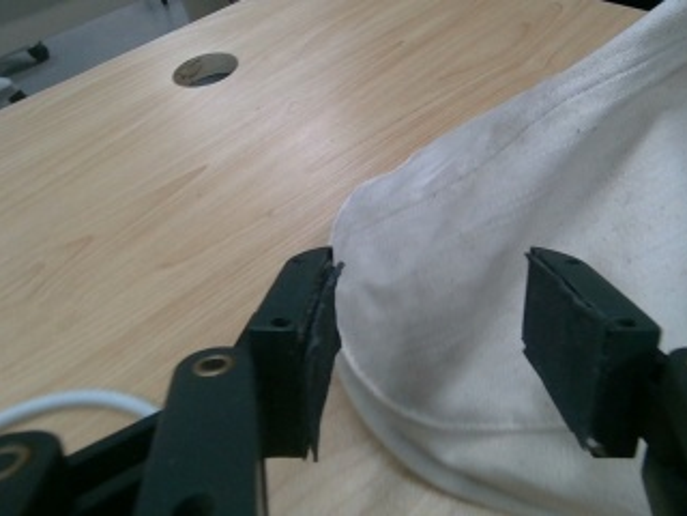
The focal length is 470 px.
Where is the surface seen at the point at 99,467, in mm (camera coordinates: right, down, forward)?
(-32, 28, 65)

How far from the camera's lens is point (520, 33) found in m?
0.325

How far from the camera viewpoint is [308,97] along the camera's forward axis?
31.0cm

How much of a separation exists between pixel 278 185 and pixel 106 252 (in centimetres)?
9.2

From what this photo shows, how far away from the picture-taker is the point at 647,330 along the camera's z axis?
0.066 metres

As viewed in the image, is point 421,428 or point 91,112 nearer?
point 421,428

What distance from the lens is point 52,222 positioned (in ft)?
0.876

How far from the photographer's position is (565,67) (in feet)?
0.948

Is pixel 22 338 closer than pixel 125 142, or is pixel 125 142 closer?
pixel 22 338

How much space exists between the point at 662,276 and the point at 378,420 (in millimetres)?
102

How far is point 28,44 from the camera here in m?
1.103

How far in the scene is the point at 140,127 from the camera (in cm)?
31.6

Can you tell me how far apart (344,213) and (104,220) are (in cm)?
13.5

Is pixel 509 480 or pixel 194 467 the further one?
pixel 509 480

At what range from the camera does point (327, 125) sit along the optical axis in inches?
11.29

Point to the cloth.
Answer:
(625, 162)

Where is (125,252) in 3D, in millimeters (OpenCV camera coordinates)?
(-108, -3, 242)

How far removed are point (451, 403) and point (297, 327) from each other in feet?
0.288
